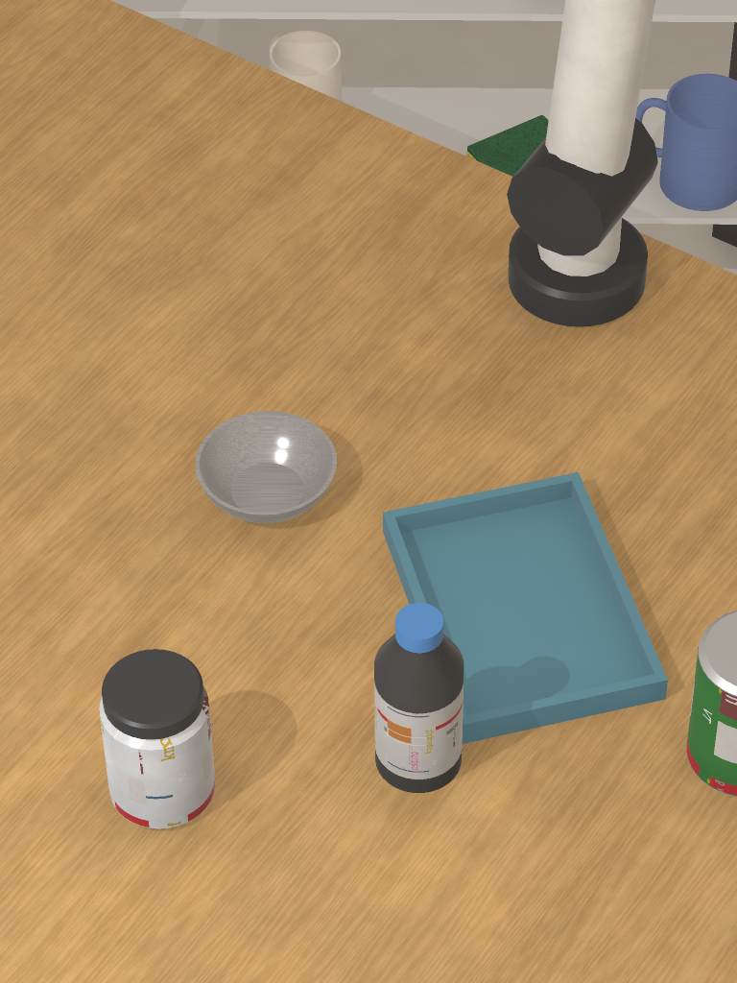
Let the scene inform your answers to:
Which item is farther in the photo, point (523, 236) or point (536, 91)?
point (536, 91)

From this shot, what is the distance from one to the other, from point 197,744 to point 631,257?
576 millimetres

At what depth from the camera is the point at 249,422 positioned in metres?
2.094

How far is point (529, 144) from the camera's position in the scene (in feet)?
10.419

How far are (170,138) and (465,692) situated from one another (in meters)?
0.610

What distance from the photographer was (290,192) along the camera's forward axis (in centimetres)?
230.0

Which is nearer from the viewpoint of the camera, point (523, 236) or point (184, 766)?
point (184, 766)

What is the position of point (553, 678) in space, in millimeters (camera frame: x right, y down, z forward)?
(124, 125, 1966)

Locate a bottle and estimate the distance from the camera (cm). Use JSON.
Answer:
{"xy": [418, 703], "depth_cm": 183.7}

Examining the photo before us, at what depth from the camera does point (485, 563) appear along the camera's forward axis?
2.035 m

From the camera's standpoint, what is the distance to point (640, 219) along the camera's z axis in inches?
123.51

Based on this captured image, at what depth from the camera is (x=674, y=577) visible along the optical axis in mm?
2029

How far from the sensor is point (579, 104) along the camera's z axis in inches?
81.08

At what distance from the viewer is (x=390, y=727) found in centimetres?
186.6

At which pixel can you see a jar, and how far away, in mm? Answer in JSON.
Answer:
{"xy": [157, 738], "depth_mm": 1817}

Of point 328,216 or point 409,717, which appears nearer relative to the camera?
point 409,717

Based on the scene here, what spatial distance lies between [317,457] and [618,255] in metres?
0.293

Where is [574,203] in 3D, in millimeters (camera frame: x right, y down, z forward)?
(148, -207, 2109)

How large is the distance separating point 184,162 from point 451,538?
0.449 meters
